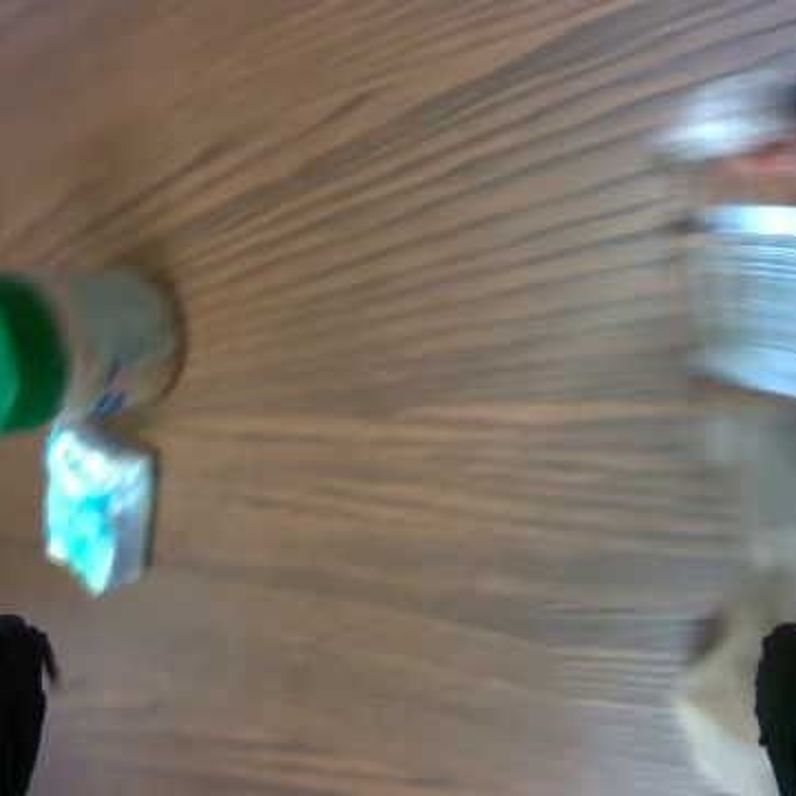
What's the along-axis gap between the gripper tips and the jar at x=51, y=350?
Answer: Roughly 19.0 cm ahead of the tips.
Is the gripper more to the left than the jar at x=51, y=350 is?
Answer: No.
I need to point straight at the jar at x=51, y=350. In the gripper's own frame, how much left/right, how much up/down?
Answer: The gripper should go 14.4 cm left and 3.0 cm down.
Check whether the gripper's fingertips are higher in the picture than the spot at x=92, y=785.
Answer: Yes.
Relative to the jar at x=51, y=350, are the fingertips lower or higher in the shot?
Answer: The fingertips are lower in the shot.
